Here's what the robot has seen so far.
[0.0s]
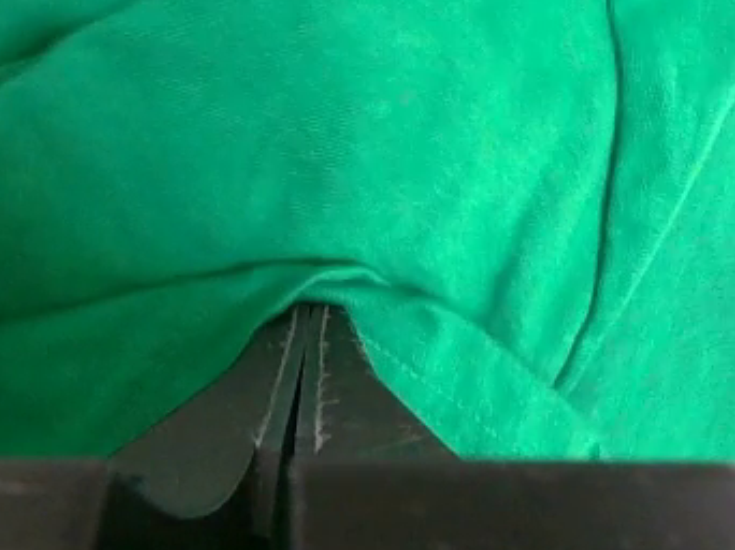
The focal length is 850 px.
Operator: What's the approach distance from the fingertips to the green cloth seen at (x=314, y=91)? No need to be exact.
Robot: 2 cm.
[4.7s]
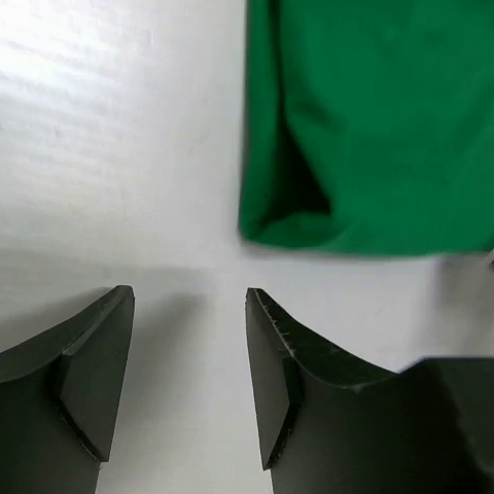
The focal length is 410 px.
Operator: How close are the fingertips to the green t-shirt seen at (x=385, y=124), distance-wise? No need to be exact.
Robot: 13 cm.
